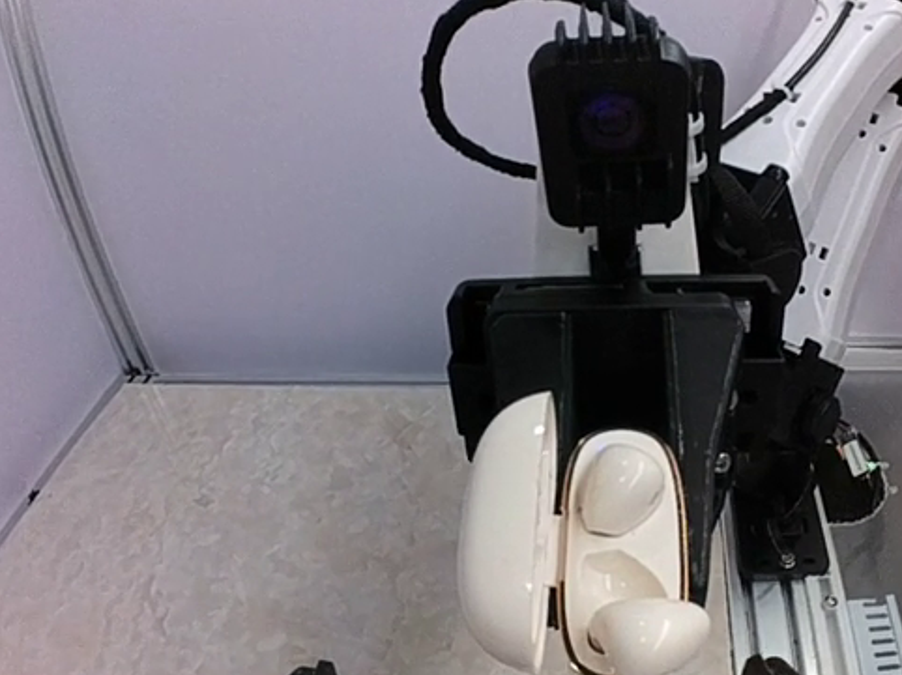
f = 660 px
### how wide would u say the earbud at (622, 490) is
1.5 cm

